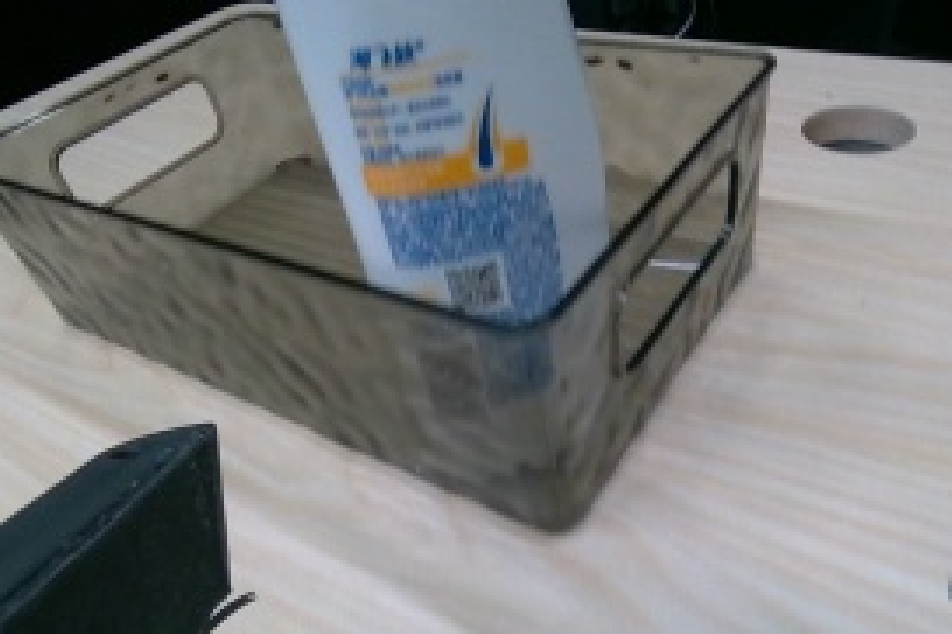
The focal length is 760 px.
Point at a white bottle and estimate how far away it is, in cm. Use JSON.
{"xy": [435, 50], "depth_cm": 14.7}
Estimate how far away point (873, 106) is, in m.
0.37
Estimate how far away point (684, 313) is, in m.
0.24
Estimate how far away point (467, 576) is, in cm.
21.0
